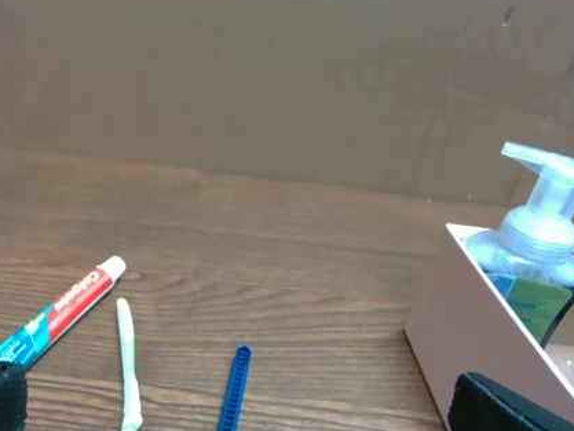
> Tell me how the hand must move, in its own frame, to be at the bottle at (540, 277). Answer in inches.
right 7.7 / down 3.1 / forward 6.8
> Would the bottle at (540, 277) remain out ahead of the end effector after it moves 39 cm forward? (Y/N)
N
